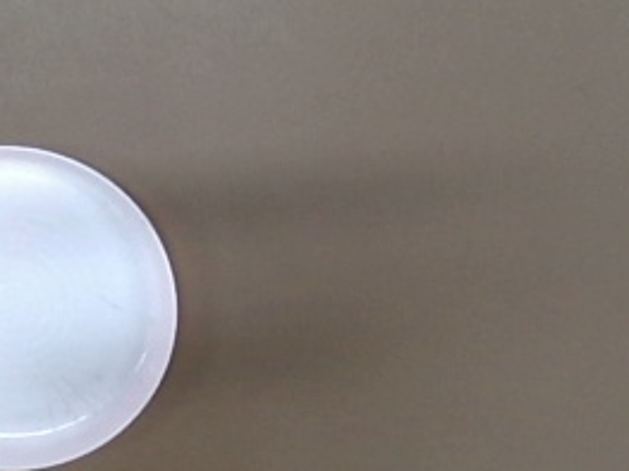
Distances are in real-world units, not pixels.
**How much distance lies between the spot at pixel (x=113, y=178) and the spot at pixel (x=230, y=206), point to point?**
approx. 68 mm

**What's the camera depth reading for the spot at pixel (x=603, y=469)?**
approx. 599 mm

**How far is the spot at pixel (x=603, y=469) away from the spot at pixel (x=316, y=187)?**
approx. 255 mm

